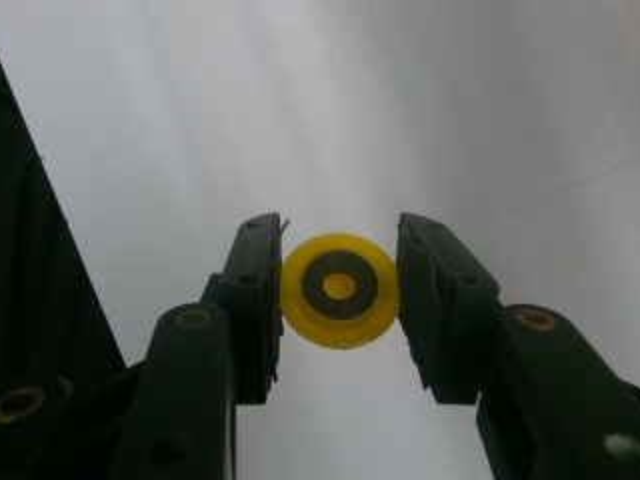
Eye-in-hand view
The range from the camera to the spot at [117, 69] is 22.4 centimeters.
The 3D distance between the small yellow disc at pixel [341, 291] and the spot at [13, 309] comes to 29.6 centimeters.
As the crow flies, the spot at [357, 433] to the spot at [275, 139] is 15.7 centimeters.
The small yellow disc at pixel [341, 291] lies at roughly 9.0 centimeters from the camera.
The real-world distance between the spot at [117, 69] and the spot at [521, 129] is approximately 20.7 centimeters.
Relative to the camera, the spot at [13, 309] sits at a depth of 29.0 centimeters.
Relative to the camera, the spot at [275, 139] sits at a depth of 22.1 centimeters.
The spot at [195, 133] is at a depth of 22.3 centimeters.
